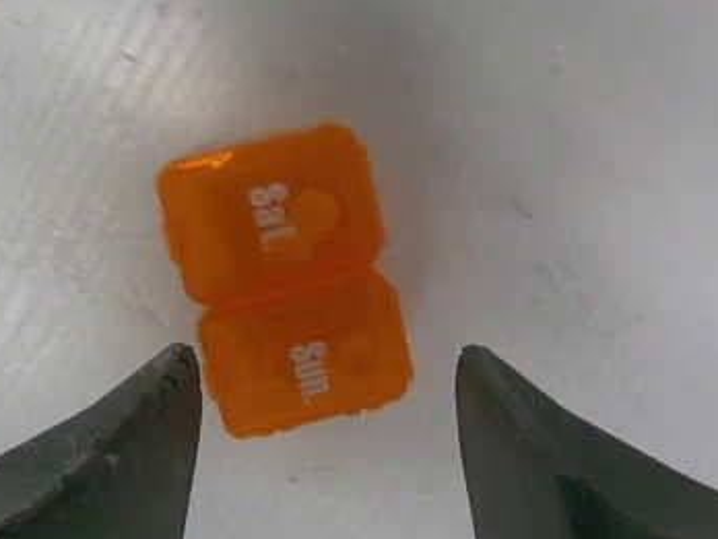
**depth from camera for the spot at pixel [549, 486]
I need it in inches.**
approx. 3.4 inches

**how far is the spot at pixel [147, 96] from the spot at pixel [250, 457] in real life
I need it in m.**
approx. 0.085 meters

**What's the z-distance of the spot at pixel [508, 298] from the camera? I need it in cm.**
approx. 18.4 centimeters

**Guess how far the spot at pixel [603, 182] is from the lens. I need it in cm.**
approx. 18.0 centimeters

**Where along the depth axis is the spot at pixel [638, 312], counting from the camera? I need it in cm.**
approx. 18.8 centimeters

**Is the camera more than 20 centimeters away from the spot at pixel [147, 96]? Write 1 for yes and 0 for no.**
0

